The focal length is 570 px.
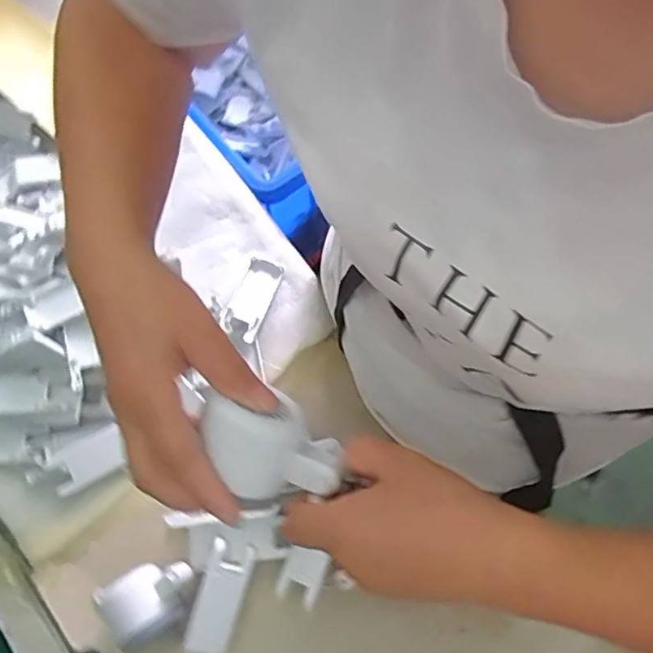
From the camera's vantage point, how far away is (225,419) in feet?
0.93

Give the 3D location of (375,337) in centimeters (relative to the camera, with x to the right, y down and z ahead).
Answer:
(3.6, 1.0, 41.9)

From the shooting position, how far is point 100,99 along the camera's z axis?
330 millimetres

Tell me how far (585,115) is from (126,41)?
273 mm

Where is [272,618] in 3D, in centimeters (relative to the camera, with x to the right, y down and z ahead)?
(-4.9, 26.7, 50.2)

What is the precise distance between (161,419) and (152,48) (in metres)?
0.23

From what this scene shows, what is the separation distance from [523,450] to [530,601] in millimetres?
136

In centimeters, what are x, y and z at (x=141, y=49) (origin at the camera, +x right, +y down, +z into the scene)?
(-10.9, -16.3, 34.8)

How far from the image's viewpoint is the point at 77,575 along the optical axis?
20.29 inches

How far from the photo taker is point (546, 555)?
0.832ft

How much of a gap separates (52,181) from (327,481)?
0.53 metres

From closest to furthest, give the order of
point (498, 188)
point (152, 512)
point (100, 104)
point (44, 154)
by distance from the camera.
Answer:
point (498, 188) < point (100, 104) < point (152, 512) < point (44, 154)

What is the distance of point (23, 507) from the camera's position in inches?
21.04

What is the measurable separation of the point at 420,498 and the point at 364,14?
0.702ft

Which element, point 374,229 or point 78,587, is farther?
point 78,587

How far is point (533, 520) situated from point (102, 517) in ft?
1.40

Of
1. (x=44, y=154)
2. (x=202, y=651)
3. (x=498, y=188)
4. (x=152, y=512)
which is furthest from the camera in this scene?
(x=44, y=154)

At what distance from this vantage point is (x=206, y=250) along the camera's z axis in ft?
2.13

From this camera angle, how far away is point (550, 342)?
22.2 cm

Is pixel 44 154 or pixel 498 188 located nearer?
pixel 498 188

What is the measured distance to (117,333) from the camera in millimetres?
285

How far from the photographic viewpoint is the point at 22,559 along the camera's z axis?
531 millimetres
